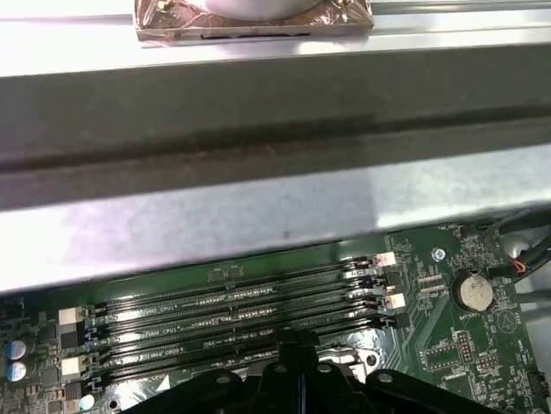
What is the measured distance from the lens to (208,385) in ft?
0.327

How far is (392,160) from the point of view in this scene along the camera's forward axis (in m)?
0.209

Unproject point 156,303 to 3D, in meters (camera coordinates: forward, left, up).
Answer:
(0.169, 0.058, -0.047)

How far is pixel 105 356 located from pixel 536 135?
0.288m

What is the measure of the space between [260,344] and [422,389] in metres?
0.089

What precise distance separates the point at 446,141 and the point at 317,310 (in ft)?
0.443

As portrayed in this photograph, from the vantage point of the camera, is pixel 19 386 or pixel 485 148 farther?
pixel 485 148

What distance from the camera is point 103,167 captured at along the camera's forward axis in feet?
0.629

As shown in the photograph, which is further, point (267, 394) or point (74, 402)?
point (74, 402)

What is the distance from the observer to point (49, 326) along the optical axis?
16.1 centimetres

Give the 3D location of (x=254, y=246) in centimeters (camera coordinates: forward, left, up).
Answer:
(18.0, 1.1, -2.0)

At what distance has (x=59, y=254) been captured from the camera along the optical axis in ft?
0.554

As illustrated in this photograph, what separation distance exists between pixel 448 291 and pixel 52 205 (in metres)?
0.220

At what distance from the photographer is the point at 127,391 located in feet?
0.525

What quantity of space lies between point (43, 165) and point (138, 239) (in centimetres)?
6.9

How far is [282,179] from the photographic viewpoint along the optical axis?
0.199m

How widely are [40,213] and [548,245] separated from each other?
0.980 feet

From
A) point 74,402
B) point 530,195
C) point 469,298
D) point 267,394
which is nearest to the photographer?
point 267,394

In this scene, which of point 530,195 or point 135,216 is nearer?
point 135,216

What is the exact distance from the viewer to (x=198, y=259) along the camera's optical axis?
0.575 feet

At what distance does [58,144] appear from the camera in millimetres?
185

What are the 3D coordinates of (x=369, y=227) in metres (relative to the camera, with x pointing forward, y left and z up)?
(0.193, -0.052, -0.011)

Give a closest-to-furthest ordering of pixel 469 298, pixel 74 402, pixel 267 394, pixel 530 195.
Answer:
1. pixel 267 394
2. pixel 74 402
3. pixel 469 298
4. pixel 530 195
